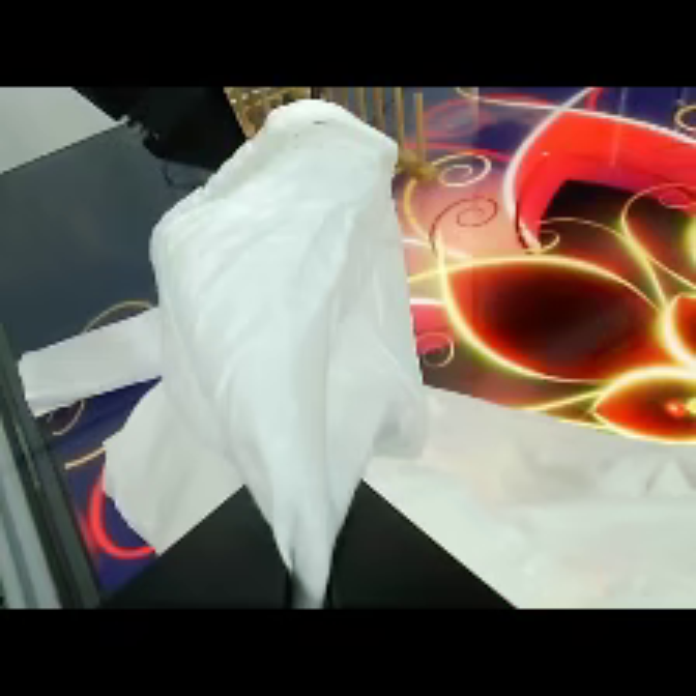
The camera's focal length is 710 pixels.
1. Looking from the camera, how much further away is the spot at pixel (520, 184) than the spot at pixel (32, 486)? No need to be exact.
174 mm
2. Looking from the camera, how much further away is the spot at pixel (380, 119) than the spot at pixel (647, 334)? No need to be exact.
313 mm
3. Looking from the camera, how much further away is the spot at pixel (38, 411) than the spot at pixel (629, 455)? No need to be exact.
159 mm
